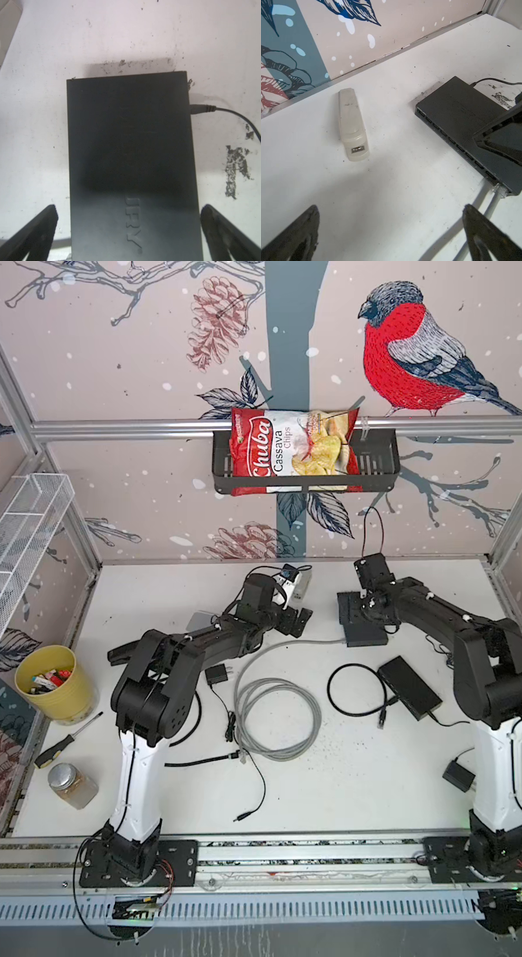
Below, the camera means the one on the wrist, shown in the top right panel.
The camera is separated from the plug seen at 498,192 by 0.19 m.
To line the gripper up with the plug seen at 498,192, it needs to move 0.14 m right.
